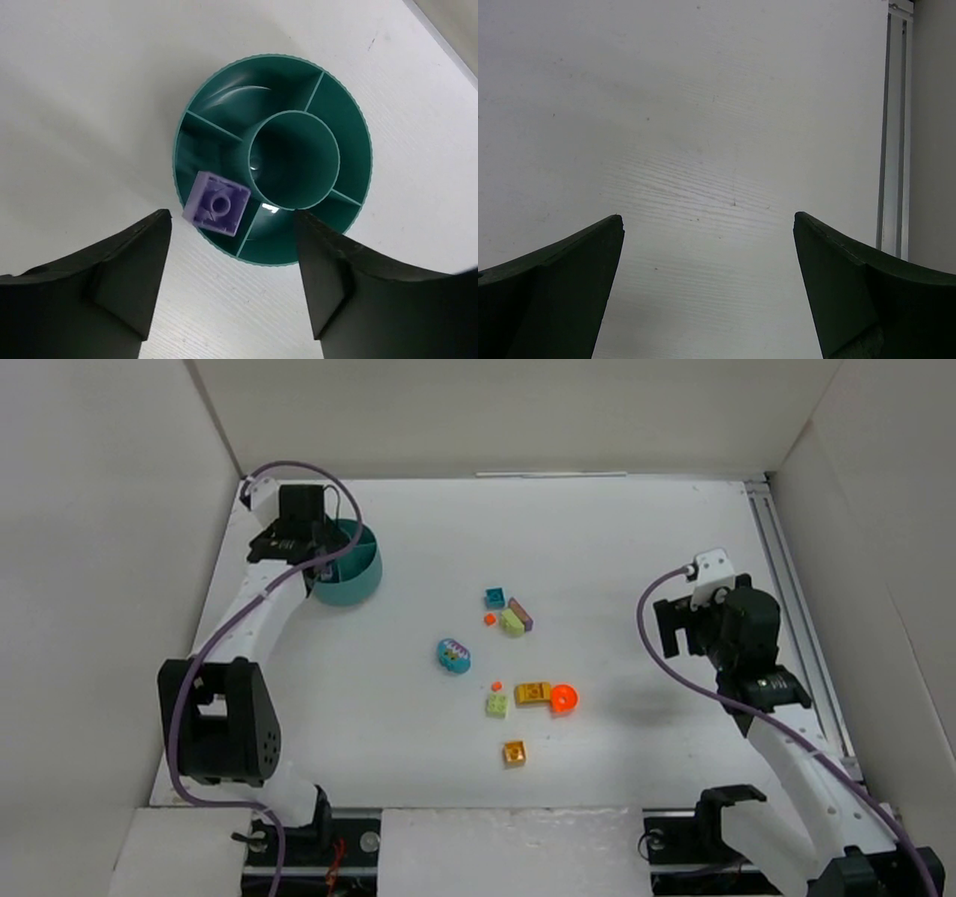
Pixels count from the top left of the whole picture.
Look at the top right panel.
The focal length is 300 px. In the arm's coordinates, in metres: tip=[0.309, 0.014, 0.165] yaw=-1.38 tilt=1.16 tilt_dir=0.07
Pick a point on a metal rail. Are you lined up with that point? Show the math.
Metal rail: at (894, 127)
Going straight down, the gripper lands at: (675, 240)
Gap right in the picture: about 0.294 m
Gap up in the picture: about 0.152 m
Picture right, in the arm's axes = (cos(yaw), sin(yaw)) = (cos(-1.38), sin(-1.38)) = (0.190, -0.982)
Picture up, in the arm's axes = (-sin(yaw), cos(yaw)) = (0.982, 0.190)
Move = gap right * picture right + gap up * picture up = 0.294 * (0.190, -0.982) + 0.152 * (0.982, 0.190) = (0.205, -0.260) m
Target = tip + move = (0.309, 0.014) + (0.205, -0.260) = (0.514, -0.246) m
Distance to move = sqrt(0.205^2 + (-0.260)^2) = 0.331 m
Lined up (within 0.02 m)? 0.331 >= 0.02, so no
